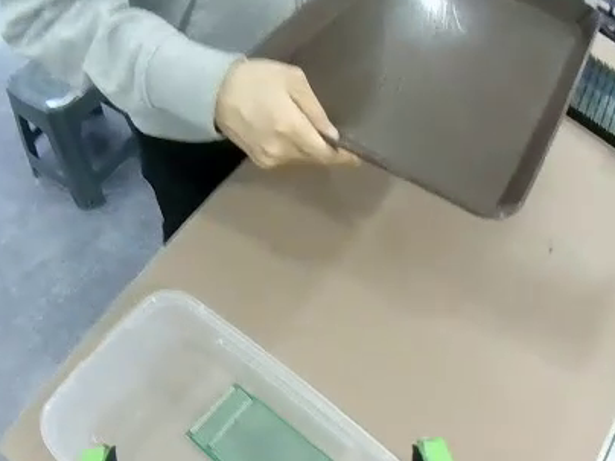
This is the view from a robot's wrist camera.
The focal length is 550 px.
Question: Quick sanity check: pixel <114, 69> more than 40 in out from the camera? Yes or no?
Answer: no

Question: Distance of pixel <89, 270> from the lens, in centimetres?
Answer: about 157.8 cm

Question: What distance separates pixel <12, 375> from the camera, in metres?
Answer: about 1.397 m

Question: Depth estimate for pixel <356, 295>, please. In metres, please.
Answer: about 0.648 m

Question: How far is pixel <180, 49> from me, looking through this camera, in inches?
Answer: about 17.9 in

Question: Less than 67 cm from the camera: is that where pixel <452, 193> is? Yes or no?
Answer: yes

